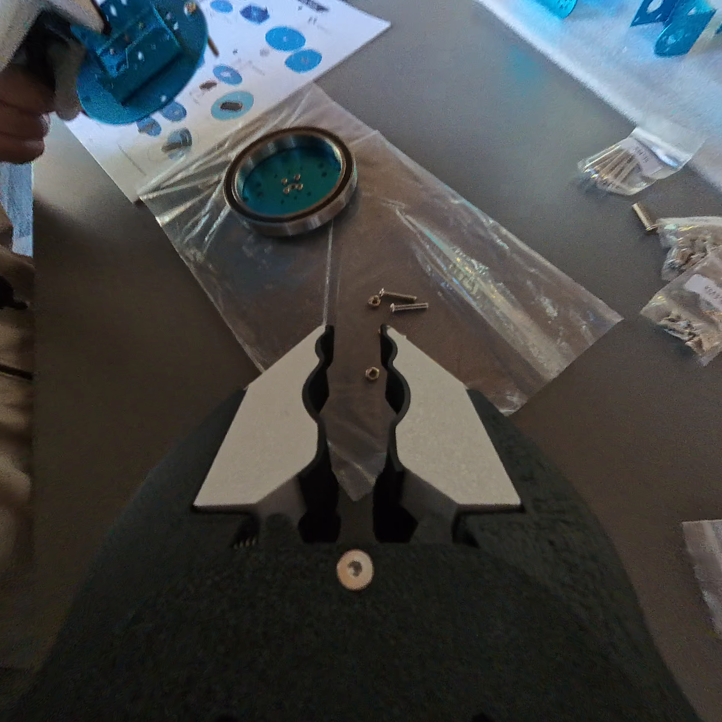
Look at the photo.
the spot at pixel <56, 408> or the spot at pixel <515, 127> nearer camera	the spot at pixel <56, 408>
the spot at pixel <654, 9> or the spot at pixel <615, 194> nearer camera	the spot at pixel <615, 194>
the spot at pixel <84, 313> or the spot at pixel <384, 422> nearer camera	the spot at pixel <384, 422>
